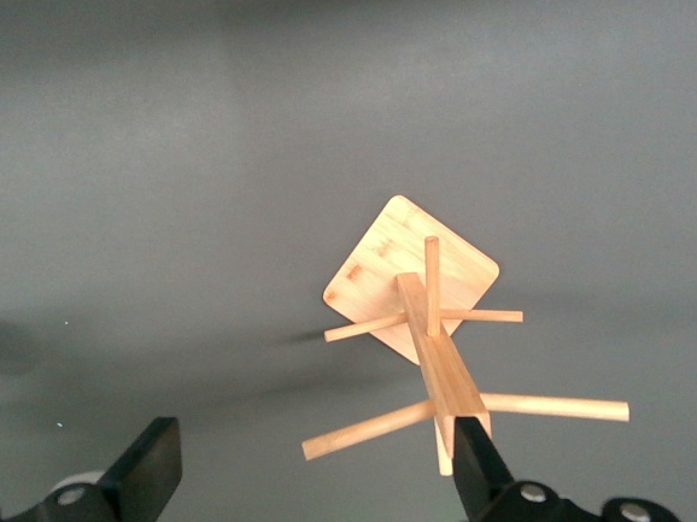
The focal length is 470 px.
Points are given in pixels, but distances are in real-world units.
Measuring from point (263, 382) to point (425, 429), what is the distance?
0.224 metres

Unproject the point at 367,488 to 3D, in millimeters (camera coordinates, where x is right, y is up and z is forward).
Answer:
(26, -316, 640)

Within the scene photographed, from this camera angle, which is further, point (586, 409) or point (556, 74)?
point (556, 74)

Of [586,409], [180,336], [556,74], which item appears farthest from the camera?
[180,336]

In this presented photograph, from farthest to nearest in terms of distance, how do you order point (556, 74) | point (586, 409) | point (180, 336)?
1. point (180, 336)
2. point (556, 74)
3. point (586, 409)

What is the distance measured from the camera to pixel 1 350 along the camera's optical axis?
0.614 meters

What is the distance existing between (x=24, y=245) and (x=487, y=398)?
0.596 metres

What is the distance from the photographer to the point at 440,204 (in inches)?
22.10

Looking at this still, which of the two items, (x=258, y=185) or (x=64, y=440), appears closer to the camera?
(x=258, y=185)

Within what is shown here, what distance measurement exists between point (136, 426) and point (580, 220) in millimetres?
637

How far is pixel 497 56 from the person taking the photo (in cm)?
52.8

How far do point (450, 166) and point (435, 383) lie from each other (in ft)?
1.089

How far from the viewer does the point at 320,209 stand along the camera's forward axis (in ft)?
1.858

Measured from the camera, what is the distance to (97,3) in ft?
1.731

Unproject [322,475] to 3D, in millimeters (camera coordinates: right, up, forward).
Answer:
(-36, -297, 637)

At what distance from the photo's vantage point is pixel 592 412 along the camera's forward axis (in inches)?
9.82

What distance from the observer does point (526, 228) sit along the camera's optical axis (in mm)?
564

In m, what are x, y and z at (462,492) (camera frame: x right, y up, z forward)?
(0.034, -0.069, 0.137)

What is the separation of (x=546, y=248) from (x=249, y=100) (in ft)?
1.302

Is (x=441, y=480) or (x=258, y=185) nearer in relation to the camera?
(x=258, y=185)

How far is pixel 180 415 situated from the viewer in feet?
2.051

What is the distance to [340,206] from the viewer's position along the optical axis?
56.5 cm

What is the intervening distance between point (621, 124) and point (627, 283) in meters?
0.190
